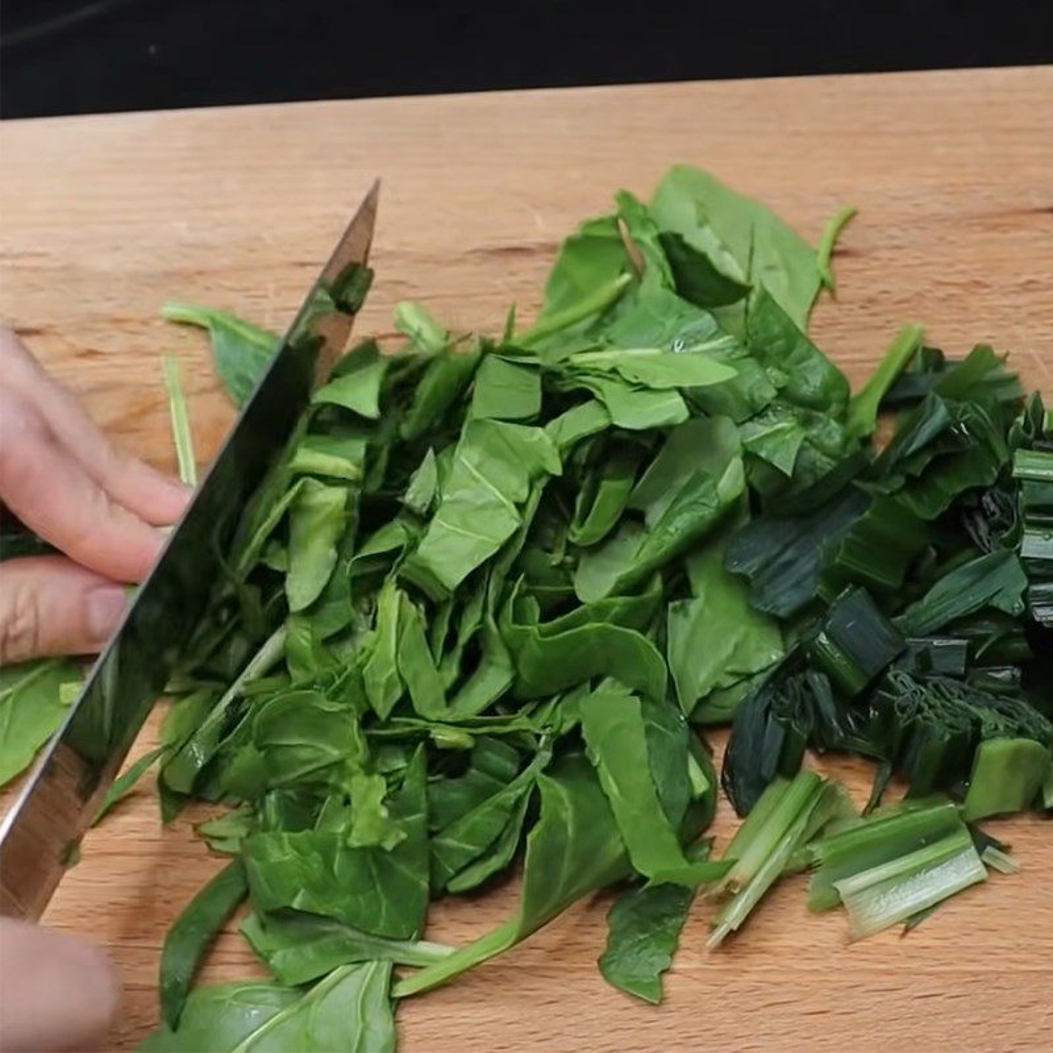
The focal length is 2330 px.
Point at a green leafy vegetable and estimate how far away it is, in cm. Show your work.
Pixel: (196, 936)
Edges: (165, 1022), (234, 860)
Apparent size = sqrt((234 - 165)^2 + (1022 - 860)^2) = 176 px
Actual size ≈ 3.9 cm
Depth = focal length * actual size / apparent size = 2330 * 3.9 / 176 = 51.6 cm
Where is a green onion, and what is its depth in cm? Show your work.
Pixel: (770, 844)
Edges: (706, 945), (818, 775)
Apparent size = sqrt((818 - 706)^2 + (945 - 775)^2) = 204 px
Actual size ≈ 4.5 cm
Depth = focal length * actual size / apparent size = 2330 * 4.5 / 204 = 51.4 cm
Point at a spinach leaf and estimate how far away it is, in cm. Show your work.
Pixel: (548, 868)
Edges: (406, 997), (603, 794)
Apparent size = sqrt((603 - 406)^2 + (997 - 794)^2) = 283 px
Actual size ≈ 6.1 cm
Depth = focal length * actual size / apparent size = 2330 * 6.1 / 283 = 50.2 cm
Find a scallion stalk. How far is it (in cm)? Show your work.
Pixel: (910, 883)
Edges: (848, 914), (977, 853)
Apparent size = sqrt((977 - 848)^2 + (914 - 853)^2) = 143 px
Actual size ≈ 3.2 cm
Depth = focal length * actual size / apparent size = 2330 * 3.2 / 143 = 52.1 cm
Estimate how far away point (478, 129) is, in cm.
64.2
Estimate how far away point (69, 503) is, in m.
0.548
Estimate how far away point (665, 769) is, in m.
0.518
